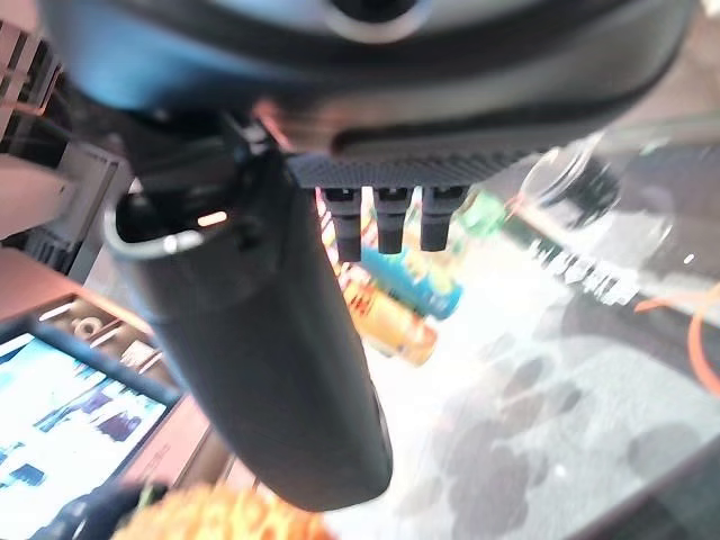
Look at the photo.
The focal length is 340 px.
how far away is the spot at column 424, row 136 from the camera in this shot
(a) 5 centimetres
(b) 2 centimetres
(a)
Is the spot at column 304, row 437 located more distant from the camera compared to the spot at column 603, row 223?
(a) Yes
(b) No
(b)
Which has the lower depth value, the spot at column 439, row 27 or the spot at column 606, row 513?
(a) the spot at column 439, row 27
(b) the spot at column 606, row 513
(a)
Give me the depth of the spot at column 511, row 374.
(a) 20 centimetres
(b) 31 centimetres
(b)
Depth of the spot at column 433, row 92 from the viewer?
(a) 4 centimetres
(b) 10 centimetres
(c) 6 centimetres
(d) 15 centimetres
(a)
